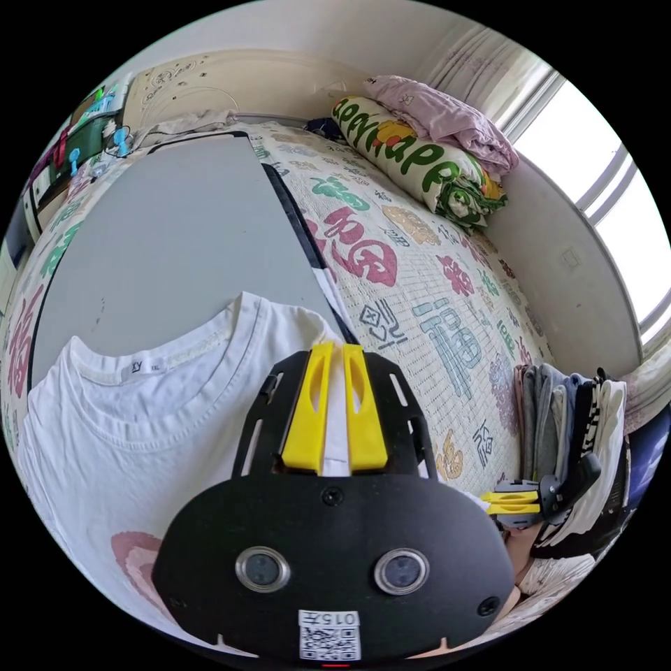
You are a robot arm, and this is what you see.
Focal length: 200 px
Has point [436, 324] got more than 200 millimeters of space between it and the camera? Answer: Yes.
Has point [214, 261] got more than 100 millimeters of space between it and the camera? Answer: Yes.
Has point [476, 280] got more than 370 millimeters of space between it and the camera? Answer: Yes.
